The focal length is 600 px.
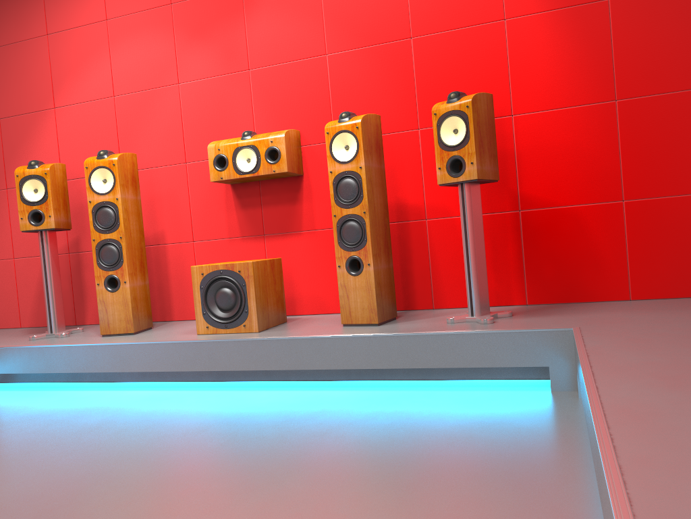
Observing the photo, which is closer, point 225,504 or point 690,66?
point 225,504

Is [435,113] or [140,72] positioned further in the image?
[140,72]

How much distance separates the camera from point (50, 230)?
11.8 feet

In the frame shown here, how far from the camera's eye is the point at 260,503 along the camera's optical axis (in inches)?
62.1

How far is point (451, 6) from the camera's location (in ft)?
10.5

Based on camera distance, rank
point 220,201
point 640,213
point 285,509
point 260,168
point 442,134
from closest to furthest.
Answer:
point 285,509, point 442,134, point 640,213, point 260,168, point 220,201

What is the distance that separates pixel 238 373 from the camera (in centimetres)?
308

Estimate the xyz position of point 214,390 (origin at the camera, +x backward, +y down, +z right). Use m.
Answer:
(-2.91, 0.64, -0.64)

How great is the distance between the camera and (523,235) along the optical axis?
3.16 m

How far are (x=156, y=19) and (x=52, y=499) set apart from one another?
10.0 ft

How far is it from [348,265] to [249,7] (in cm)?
178

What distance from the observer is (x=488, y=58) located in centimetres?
316

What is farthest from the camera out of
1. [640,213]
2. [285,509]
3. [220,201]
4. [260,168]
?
[220,201]

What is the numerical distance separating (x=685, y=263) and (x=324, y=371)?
1841mm

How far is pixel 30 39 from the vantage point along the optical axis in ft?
13.6

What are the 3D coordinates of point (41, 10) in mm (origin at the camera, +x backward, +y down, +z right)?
(-4095, -1702, -2080)

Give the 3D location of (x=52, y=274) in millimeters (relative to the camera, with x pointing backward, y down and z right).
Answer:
(-3587, 91, -1754)

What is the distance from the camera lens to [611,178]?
9.85ft

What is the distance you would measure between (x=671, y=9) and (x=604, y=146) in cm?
70

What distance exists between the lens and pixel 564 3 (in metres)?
3.03

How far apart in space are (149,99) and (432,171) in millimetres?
1912

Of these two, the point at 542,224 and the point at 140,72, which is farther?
the point at 140,72

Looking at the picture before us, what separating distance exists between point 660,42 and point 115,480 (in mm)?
3018
